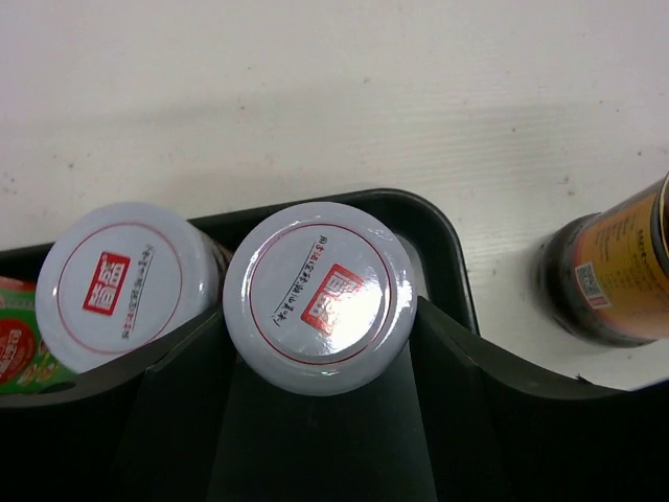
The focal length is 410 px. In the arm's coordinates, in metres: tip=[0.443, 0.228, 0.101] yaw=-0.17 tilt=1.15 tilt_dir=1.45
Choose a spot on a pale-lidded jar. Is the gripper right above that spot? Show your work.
Pale-lidded jar: at (314, 281)
Where the gripper would land: (322, 307)
Gap right in the picture ~ 0.001 m
Gap up in the picture ~ 0.004 m
Picture right, in the arm's axes = (cos(yaw), sin(yaw)) = (cos(-0.17), sin(-0.17)) = (0.986, -0.169)
Picture up, in the arm's axes = (-sin(yaw), cos(yaw)) = (0.169, 0.986)
Move = gap right * picture right + gap up * picture up = 0.001 * (0.986, -0.169) + 0.004 * (0.169, 0.986) = (0.002, 0.004) m
Target = tip + move = (0.443, 0.228) + (0.002, 0.004) = (0.445, 0.232) m
Distance to move = sqrt(0.002**2 + 0.004**2) = 0.004 m
Lined up (within 0.02 m)? 0.004 < 0.02, so yes
